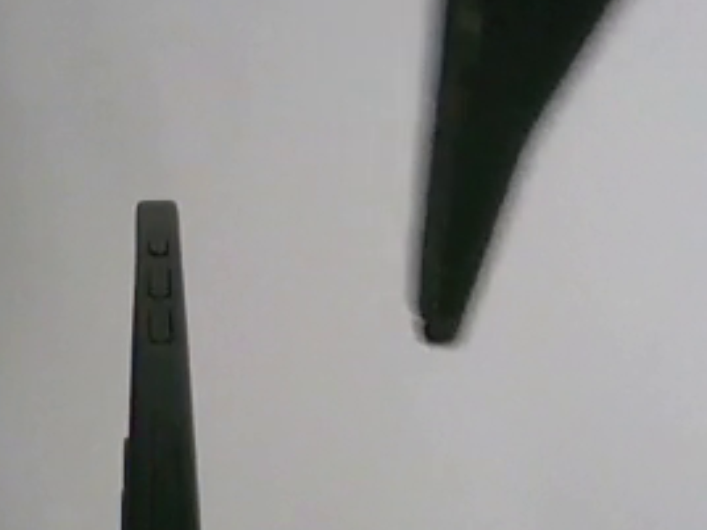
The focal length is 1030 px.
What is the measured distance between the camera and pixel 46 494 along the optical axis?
51.4cm

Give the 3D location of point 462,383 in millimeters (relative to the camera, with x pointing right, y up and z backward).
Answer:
(48, -55, -482)

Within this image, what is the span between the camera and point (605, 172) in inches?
18.40

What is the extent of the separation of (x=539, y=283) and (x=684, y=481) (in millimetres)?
107

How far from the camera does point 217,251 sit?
49.2 cm

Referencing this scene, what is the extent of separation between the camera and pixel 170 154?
49.1 centimetres

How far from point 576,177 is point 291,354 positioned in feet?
0.48

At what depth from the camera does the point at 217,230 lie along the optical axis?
1.612 ft

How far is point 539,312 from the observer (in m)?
0.47

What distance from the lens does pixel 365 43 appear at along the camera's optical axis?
47.6 centimetres

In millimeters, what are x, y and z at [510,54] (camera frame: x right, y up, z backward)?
(13, 17, -92)

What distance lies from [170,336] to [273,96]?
0.36 meters

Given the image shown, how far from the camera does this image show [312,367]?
490 mm

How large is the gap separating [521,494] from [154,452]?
392 millimetres

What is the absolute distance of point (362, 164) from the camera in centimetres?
48.0

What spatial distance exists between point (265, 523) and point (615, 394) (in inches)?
6.79

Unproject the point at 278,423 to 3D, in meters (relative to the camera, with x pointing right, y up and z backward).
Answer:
(-0.036, -0.076, -0.494)
